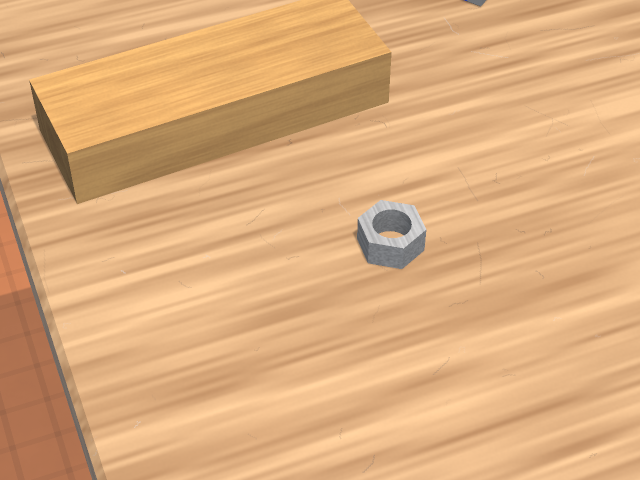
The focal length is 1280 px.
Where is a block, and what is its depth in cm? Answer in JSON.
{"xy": [209, 94], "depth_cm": 35.7}
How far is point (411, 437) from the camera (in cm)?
30.3
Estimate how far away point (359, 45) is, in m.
0.372
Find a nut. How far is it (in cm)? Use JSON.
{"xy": [394, 222], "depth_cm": 34.6}
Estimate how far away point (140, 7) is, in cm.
41.6
